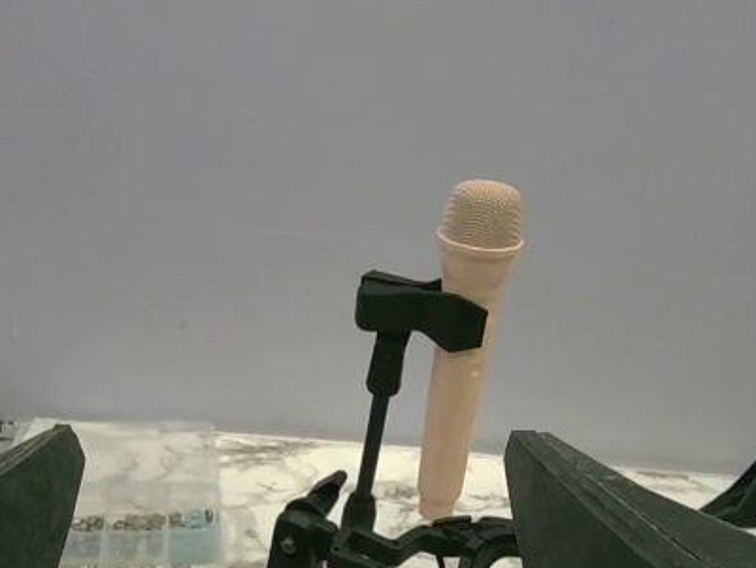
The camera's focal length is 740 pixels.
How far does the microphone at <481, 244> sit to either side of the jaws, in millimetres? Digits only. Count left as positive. -92
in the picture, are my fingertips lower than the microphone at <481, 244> yes
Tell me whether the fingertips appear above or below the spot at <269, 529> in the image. above
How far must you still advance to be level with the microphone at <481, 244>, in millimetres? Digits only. 233
